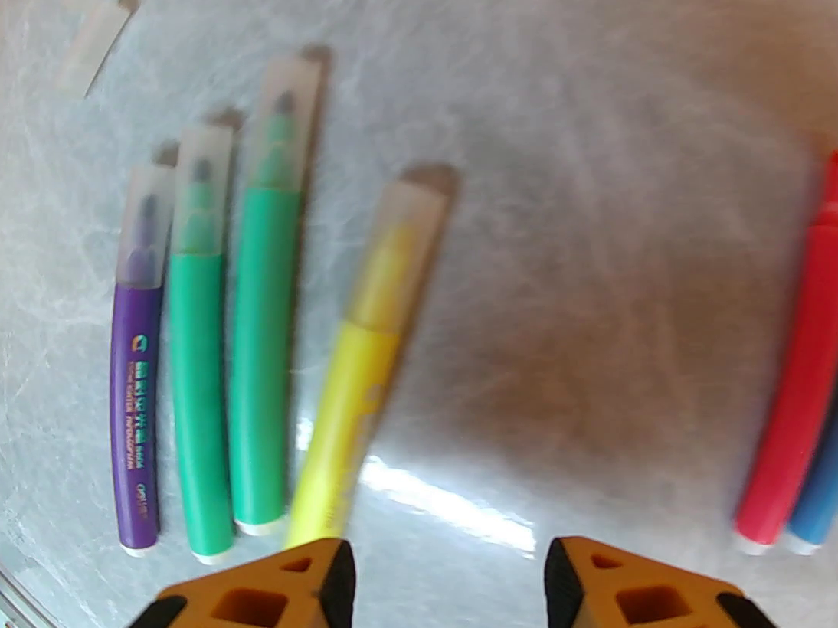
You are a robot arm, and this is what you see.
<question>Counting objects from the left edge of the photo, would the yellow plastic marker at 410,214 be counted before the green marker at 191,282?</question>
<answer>No</answer>
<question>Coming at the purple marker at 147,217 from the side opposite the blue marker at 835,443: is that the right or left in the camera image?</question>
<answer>Left</answer>
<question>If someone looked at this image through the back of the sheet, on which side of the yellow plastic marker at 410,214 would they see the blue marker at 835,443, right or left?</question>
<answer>Left</answer>
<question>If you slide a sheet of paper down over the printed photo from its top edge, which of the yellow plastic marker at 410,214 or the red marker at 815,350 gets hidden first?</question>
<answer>The yellow plastic marker</answer>
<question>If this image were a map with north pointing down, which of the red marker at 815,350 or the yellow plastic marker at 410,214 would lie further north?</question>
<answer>The red marker</answer>
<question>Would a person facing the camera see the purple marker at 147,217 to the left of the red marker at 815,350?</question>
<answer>No</answer>
